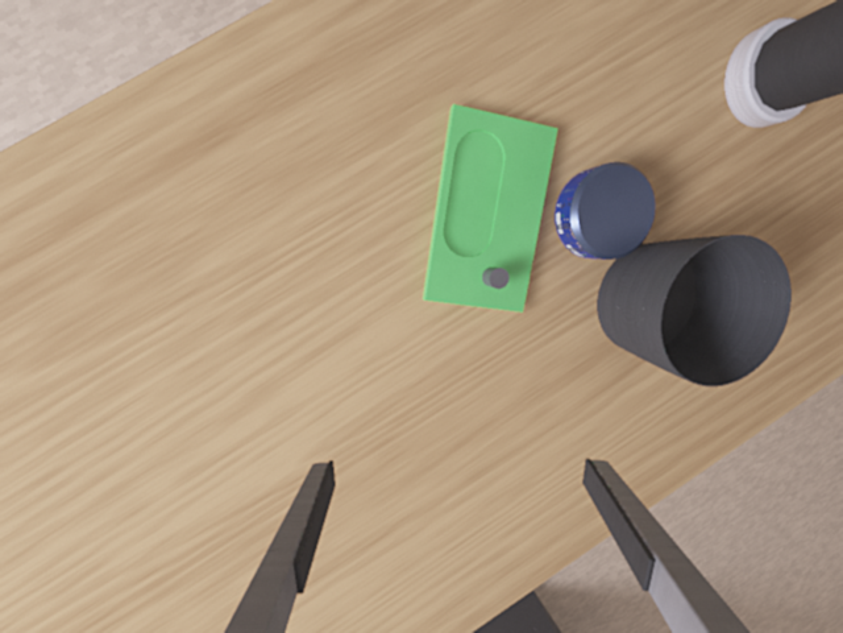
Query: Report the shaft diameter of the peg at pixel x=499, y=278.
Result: 2 cm
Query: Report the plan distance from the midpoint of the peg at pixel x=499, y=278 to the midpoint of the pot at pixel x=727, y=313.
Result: 18 cm
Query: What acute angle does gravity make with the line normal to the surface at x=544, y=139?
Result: 0 deg
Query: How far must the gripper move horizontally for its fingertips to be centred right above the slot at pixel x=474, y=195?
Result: 13 cm
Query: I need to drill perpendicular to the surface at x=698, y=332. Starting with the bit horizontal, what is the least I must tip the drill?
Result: 5 deg
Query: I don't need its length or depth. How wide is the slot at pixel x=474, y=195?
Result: 5 cm
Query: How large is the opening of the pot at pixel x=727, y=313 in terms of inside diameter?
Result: 13 cm
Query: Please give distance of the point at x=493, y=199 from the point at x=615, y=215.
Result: 11 cm
